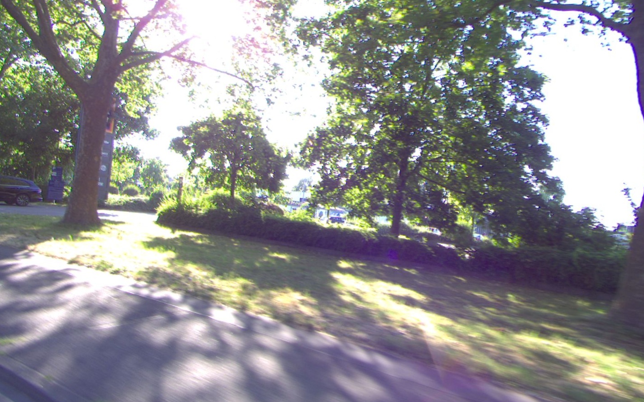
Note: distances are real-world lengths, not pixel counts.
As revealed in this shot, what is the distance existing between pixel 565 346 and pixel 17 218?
2031cm

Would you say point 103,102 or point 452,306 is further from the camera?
point 103,102

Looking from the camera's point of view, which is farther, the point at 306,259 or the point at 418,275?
the point at 306,259

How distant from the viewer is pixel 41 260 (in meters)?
9.38

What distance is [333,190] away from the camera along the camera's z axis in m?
18.8

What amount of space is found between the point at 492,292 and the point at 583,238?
5.38 m

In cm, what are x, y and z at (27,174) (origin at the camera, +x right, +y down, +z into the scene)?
(-2376, -197, 3794)

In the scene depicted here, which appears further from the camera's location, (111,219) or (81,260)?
(111,219)

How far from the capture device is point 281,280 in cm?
964

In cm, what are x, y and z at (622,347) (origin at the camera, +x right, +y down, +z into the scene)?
(437, 205, 613)

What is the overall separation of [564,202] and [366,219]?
8.21 m

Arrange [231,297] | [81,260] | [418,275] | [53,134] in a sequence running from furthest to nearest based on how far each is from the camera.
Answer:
[53,134]
[418,275]
[81,260]
[231,297]

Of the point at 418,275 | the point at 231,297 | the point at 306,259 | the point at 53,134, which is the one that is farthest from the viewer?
the point at 53,134

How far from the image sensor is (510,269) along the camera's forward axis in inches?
550

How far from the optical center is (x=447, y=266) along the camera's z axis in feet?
49.6

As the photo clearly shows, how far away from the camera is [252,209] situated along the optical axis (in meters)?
22.1

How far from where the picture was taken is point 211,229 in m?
22.0

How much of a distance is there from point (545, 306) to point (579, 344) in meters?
4.36

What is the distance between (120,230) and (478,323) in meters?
15.0

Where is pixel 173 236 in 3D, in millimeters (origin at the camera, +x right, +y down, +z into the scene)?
(-6101, 1411, 18827)

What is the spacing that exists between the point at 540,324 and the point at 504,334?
1.58 meters

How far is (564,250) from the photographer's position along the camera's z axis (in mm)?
14066

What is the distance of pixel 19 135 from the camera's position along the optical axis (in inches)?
1200
